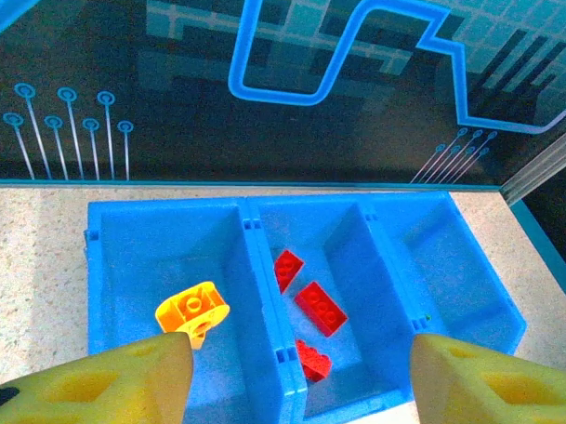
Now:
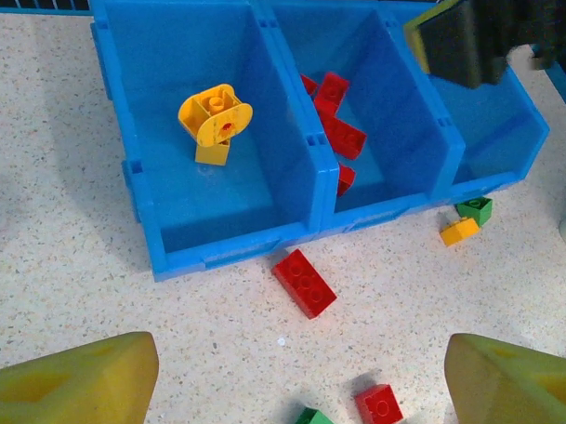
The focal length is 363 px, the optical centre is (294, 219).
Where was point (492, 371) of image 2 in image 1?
on the gripper
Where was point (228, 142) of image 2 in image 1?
[203, 334]
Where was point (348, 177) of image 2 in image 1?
[324, 366]
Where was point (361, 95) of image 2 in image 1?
[343, 271]
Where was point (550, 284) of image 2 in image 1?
out of view
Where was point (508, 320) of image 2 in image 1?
out of view
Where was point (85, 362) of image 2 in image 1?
on the gripper
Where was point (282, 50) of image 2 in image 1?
[262, 253]
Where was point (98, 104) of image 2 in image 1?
[85, 280]
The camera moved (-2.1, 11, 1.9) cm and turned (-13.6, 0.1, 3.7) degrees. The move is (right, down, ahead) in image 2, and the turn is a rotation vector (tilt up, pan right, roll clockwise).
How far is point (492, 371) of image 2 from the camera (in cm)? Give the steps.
In image 1: it moves with the camera, so can't triangulate
Estimated depth ~ 7.2 cm
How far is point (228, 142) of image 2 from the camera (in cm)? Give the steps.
In image 1: (203, 334)
Lens distortion: small
Corrected for the turn = (203, 334) rotated by (13.6, -0.1, -3.7) degrees = (211, 250)
Parallax in y = 250 - 142 = 108 px
Pixels from centre = 250 - 219 = 31 px
Depth = (focal length * move down - pixels from centre * move ahead) / parallax = (363 * 11 - 31 * 1.9) / 108 = (3993 - 58.9) / 108 = 3934.1 / 108 = 36.4 cm
